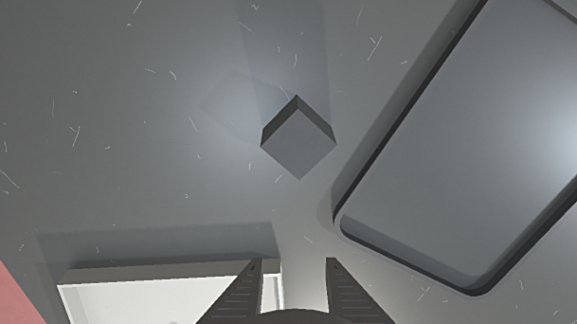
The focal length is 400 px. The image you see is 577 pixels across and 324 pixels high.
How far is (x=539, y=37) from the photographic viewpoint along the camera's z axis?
0.344 metres

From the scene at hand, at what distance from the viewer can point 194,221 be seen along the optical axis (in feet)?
1.385

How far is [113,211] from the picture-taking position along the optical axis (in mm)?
417

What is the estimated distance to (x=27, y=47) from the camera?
1.145ft

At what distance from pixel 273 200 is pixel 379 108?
14.0 centimetres

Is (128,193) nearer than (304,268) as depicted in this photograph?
Yes

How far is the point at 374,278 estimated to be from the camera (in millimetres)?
455

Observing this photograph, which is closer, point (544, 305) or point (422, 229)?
point (422, 229)

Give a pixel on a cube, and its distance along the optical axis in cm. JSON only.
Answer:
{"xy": [297, 137], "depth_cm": 33.5}

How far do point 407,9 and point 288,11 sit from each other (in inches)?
3.98

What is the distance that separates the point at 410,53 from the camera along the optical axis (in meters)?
0.352

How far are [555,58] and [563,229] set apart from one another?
192 millimetres

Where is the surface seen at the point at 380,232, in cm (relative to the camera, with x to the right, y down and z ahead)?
(9.8, 7.5, 42.6)

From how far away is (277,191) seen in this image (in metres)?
0.408

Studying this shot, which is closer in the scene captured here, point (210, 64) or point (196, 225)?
point (210, 64)

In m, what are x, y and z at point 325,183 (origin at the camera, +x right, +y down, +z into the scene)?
(0.037, 0.022, 0.405)

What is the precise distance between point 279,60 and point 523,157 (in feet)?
0.843

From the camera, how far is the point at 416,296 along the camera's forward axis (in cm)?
46.6
